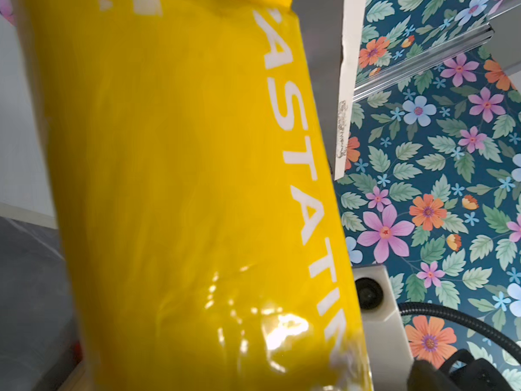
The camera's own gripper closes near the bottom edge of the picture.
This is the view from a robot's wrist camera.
Find the gripper displacement, left-right and up-down in the camera view, that aligns it with the long yellow pasta pack located at (184, 219). Answer: Slide 2.0 cm left and 6.1 cm up.
